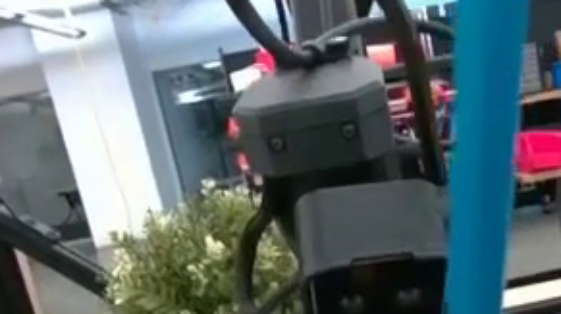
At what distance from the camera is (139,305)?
0.46 metres

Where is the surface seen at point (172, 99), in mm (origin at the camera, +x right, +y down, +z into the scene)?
(-803, -433, 5250)

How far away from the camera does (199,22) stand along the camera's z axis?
5272 millimetres

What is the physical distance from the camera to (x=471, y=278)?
0.09m

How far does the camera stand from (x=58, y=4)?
5.21m

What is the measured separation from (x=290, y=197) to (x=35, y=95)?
5.39 metres

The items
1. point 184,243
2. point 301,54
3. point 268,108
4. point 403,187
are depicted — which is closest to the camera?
point 403,187

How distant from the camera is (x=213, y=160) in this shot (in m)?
5.22

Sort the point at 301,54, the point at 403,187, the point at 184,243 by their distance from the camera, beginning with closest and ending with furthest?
the point at 403,187 < the point at 301,54 < the point at 184,243

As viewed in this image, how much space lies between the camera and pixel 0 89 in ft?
17.32

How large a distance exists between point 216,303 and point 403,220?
10.86 inches

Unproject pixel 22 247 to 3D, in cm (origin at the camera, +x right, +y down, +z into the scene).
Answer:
(-22.7, 8.5, 61.3)

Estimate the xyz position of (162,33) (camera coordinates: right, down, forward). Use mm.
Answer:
(-867, -939, 5292)

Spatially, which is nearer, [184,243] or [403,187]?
[403,187]

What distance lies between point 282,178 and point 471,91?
0.17 meters

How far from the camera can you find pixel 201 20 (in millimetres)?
5273

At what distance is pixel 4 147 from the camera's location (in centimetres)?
524.7

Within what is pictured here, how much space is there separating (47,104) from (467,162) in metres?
5.54

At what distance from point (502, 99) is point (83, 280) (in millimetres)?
584

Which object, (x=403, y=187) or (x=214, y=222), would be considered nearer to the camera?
(x=403, y=187)

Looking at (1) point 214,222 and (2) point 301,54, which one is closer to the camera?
(2) point 301,54

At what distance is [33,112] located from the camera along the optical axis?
5.32 m

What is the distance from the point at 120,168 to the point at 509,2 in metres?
5.32
